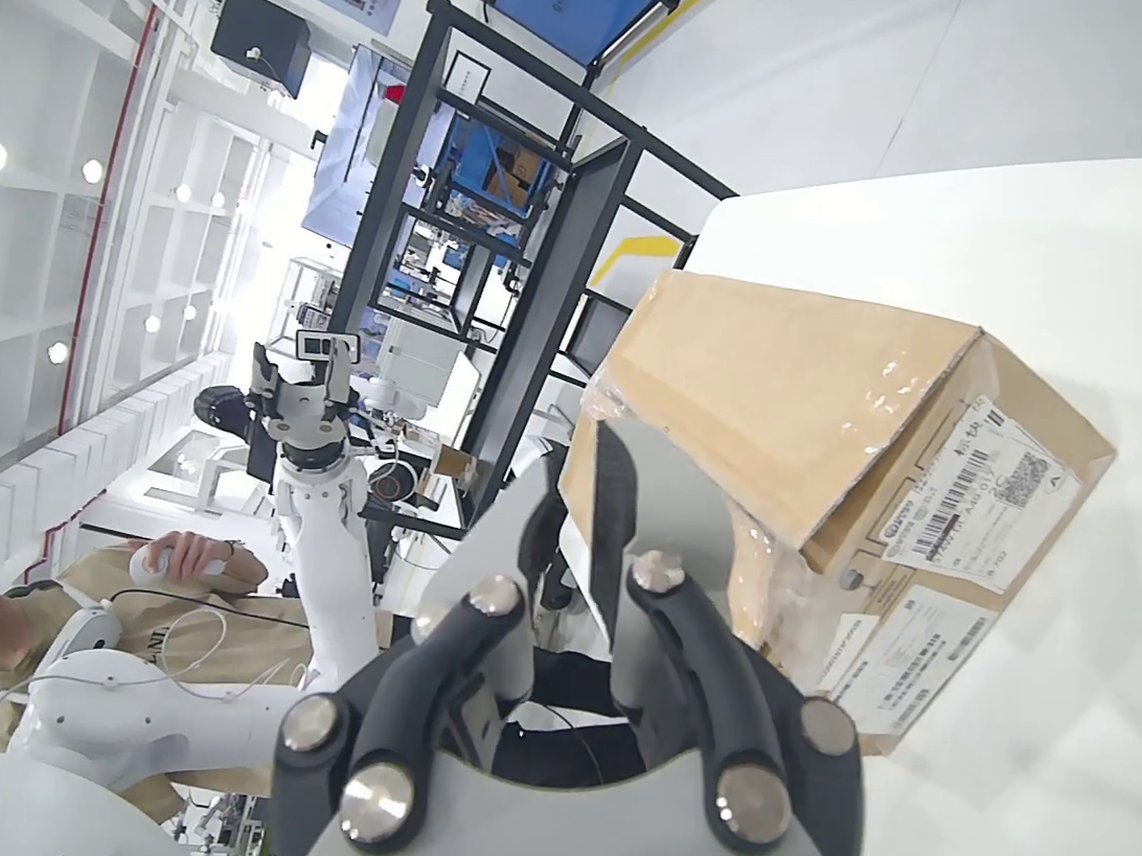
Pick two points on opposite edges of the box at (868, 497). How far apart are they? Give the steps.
True size ≈ 34.6 cm
Opposite edges: (630, 318), (1008, 602)
Size in pixels = √((1008 - 630)² + (602 - 318)²) = 473 px
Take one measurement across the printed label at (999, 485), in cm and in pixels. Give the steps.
True size ≈ 8.3 cm
Opposite edges: (938, 571), (1033, 438)
Size in pixels = √((1033 - 938)² + (571 - 438)²) = 163 px
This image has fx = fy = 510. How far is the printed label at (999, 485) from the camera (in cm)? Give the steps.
Depth = focal length × true size / size in pixels = 510 × 8.3 / 163 = 26.0 cm
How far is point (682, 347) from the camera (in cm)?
38.6
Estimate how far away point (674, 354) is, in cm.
39.4
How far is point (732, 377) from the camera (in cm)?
32.4
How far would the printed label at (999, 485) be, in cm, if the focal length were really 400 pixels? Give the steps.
Depth = focal length × true size / size in pixels = 400 × 8.3 / 163 = 20.4 cm
